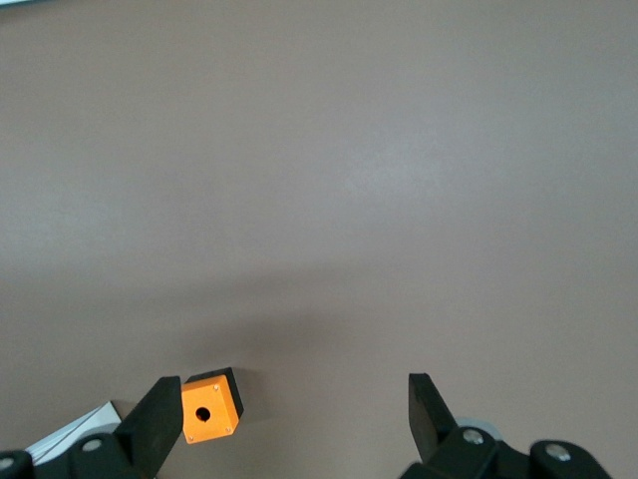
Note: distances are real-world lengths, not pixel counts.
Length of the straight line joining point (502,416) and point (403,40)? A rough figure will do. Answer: Approx. 23in.
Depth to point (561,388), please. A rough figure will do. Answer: Approx. 23in.
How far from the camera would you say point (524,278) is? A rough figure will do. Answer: Approx. 22in.
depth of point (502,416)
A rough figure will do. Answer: Approx. 23in.
